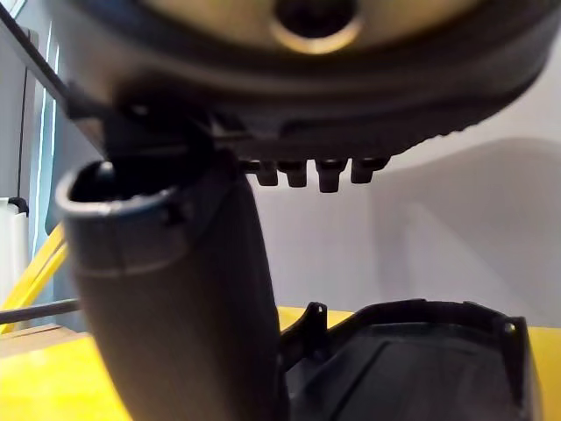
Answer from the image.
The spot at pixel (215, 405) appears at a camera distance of 0.064 m.
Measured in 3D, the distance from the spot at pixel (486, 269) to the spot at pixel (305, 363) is 0.167 m.
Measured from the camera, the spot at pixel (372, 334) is 0.201 m away.
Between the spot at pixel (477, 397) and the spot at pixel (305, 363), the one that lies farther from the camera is the spot at pixel (305, 363).
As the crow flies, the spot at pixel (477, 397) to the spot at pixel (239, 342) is 0.135 m.
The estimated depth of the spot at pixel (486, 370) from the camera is 0.145 m.
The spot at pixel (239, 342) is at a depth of 0.067 m.
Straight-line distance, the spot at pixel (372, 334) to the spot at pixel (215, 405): 0.166 m.
